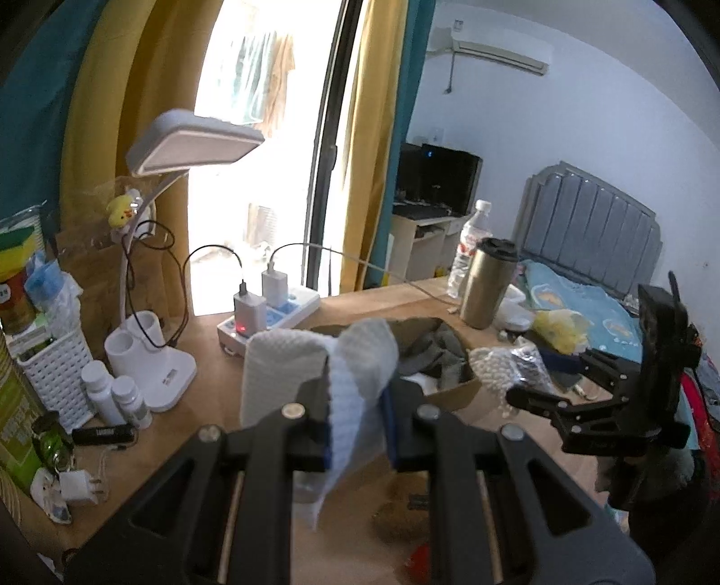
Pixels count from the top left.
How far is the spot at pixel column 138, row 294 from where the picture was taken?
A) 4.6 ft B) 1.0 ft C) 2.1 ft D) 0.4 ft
B)

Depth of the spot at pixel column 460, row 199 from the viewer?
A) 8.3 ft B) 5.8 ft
B)

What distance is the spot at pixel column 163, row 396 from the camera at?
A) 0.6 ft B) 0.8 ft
B)

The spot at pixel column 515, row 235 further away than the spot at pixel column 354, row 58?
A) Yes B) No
A)

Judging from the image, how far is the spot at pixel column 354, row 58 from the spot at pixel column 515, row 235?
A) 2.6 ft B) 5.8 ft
B)

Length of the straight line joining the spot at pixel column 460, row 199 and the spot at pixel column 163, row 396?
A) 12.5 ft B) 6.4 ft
B)

